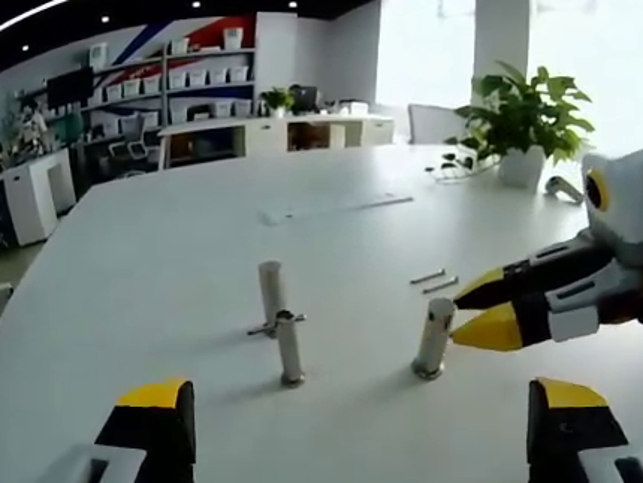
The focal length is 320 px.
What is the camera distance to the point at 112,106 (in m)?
3.93

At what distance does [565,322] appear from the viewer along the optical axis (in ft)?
0.46

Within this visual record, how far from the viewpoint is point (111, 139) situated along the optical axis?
13.257ft

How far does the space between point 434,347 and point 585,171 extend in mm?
161

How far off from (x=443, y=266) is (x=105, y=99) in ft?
18.18

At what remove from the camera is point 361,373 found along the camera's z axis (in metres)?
0.23

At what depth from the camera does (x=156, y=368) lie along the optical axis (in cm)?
22.5

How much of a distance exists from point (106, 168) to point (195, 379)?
503.4 cm

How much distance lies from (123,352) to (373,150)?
1079 millimetres

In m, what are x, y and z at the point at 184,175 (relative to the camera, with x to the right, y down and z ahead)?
(-0.393, -0.186, 0.833)

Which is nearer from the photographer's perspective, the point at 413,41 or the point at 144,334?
the point at 144,334

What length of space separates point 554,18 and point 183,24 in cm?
530.9

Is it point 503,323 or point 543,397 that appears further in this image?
point 503,323

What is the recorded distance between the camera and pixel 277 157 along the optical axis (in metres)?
1.00

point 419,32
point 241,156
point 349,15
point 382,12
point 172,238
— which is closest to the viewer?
point 172,238

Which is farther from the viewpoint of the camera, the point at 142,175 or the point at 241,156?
the point at 241,156

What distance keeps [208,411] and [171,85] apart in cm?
522.0

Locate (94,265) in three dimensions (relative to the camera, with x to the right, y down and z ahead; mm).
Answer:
(-332, 33, 375)

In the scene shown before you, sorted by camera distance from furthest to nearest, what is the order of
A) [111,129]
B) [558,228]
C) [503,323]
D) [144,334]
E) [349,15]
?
[349,15]
[111,129]
[558,228]
[144,334]
[503,323]

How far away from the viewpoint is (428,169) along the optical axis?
73.4 centimetres

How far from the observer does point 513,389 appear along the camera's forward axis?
194 millimetres

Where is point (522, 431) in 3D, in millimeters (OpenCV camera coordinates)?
(136, 134, 158)

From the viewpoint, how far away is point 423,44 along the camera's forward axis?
124.75 inches
